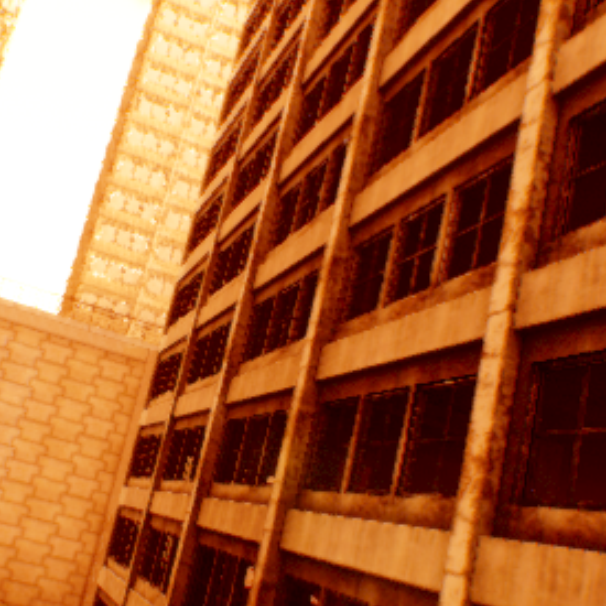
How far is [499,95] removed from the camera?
10.6m

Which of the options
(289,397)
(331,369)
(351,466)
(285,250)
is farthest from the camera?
(285,250)

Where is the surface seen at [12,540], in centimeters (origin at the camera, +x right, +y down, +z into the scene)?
(-1823, 1495, 4057)

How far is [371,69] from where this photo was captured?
1503 cm

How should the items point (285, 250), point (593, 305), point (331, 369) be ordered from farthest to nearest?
point (285, 250), point (331, 369), point (593, 305)

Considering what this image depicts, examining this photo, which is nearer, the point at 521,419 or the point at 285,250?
the point at 521,419

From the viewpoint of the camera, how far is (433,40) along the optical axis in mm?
13360

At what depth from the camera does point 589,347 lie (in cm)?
762

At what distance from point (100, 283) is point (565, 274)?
169 feet

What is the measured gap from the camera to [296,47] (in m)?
22.8

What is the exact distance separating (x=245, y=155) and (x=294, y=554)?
15.4 m

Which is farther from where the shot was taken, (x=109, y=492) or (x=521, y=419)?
(x=109, y=492)

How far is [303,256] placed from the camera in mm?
15596

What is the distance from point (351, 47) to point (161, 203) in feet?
145

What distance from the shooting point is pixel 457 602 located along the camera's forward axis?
759 cm

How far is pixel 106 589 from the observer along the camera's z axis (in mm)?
22541

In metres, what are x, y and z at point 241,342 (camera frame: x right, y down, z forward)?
(-1.66, 1.05, 17.86)

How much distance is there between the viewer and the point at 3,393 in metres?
42.3

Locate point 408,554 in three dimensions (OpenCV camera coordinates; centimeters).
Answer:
(123, 308, 871)

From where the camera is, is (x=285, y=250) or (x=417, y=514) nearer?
(x=417, y=514)

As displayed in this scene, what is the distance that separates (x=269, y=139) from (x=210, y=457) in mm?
10213

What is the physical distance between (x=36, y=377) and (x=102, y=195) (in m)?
22.2

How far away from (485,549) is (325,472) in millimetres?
5256
